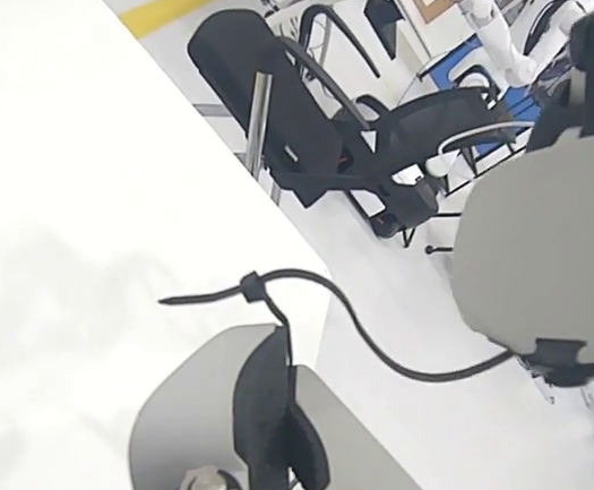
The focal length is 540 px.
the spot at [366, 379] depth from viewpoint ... 226.9 cm
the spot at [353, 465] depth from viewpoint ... 9.4 cm
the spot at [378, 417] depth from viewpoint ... 218.5 cm
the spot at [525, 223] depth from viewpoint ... 11.7 cm
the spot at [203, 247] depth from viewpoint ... 54.7 cm
